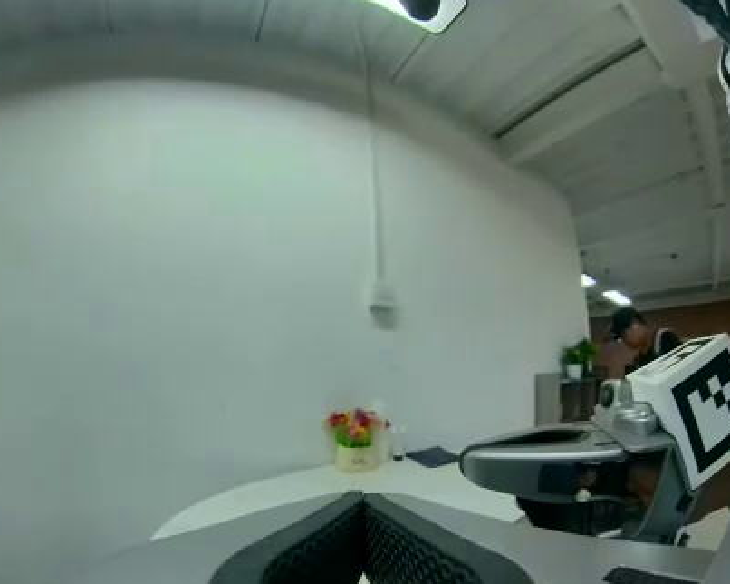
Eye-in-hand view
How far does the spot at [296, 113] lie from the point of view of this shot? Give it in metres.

1.026 metres

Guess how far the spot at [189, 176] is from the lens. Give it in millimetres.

784 millimetres

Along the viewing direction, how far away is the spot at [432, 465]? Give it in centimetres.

71.7 centimetres

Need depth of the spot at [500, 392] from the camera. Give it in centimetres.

114.8 centimetres

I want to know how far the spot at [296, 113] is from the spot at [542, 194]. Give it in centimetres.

171.5 centimetres

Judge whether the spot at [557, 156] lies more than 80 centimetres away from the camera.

yes

